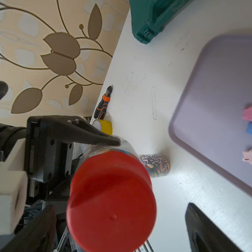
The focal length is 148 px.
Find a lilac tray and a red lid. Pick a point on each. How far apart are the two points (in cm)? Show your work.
Lilac tray: at (210, 91), depth ≈ 29.2 cm
Red lid: at (110, 206), depth ≈ 9.9 cm
Gap in the image plane ≈ 22.2 cm
Depth gap = 29.2 - 9.9 = 19.3 cm
Total distance = sqrt(gap in the image plane^2 + depth gap^2) = sqrt(22.2^2 + 19.3^2) = 29.4 cm
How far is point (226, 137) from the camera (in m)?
0.267
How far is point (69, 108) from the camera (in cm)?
74.1
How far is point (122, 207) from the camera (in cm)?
10.0
